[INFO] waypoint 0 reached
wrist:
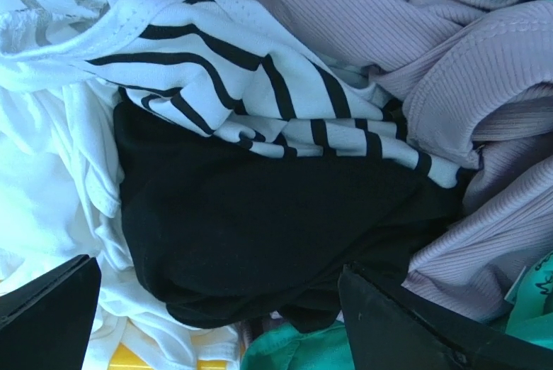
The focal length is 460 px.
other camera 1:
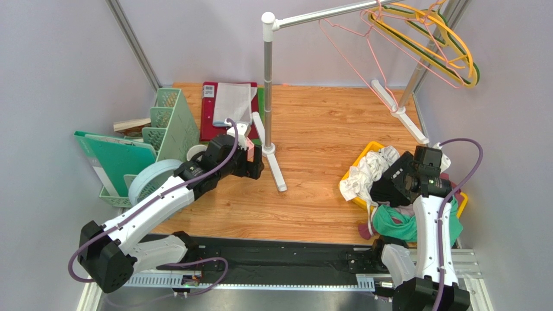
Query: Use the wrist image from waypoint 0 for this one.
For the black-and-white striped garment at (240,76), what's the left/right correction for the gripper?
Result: Right: 0.8cm
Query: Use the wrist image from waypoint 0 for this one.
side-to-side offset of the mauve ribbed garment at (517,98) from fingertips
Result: Right: 8.5cm
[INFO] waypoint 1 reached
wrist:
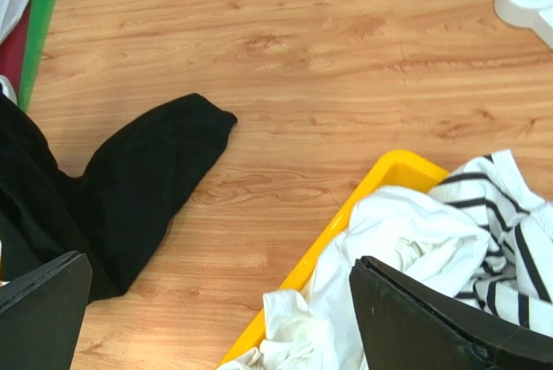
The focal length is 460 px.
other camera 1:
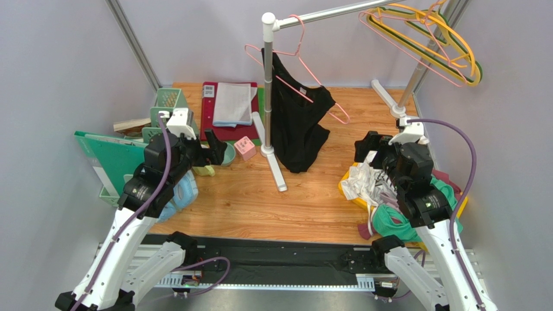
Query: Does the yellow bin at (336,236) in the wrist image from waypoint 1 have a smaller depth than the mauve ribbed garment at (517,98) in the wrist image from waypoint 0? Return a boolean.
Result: False
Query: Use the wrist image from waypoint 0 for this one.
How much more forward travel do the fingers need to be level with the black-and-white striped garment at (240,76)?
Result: 5.1cm
